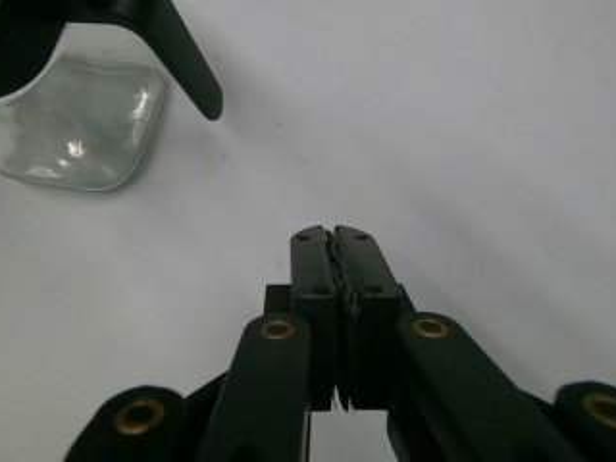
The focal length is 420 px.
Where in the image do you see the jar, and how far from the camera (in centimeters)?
[81,135], 19.0 centimeters

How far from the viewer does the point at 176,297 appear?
163 mm

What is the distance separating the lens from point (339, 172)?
17.6 cm

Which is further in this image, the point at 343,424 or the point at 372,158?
the point at 372,158

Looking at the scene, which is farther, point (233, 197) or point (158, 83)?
point (158, 83)

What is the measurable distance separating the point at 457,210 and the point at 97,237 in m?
0.148

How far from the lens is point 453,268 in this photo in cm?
16.1

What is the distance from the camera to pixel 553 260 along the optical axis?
160 millimetres

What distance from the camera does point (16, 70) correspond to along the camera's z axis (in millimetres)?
108

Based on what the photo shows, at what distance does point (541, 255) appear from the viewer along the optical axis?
160 mm

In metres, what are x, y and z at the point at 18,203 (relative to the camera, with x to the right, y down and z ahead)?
(-0.129, -0.012, 0.180)

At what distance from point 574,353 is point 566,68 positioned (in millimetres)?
122

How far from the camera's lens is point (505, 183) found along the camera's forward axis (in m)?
0.170

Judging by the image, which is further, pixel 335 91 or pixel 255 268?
pixel 335 91

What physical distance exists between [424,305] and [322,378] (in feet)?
0.298

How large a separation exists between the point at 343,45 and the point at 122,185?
0.120 meters

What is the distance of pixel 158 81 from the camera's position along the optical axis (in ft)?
0.646

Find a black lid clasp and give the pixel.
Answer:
(187, 64)

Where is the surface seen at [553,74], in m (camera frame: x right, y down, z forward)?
(0.107, -0.069, 0.186)
